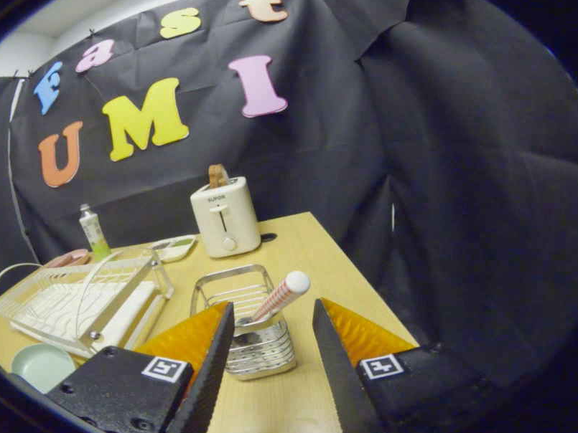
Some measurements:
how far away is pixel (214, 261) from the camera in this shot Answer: Roughly 0.489m.
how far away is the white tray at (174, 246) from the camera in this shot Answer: Roughly 0.593m.
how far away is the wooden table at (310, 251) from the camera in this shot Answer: Roughly 0.465m.
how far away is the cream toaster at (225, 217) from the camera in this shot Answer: Roughly 0.463m.
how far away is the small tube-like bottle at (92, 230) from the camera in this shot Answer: Roughly 0.494m.
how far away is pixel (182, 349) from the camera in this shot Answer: Roughly 0.080m.
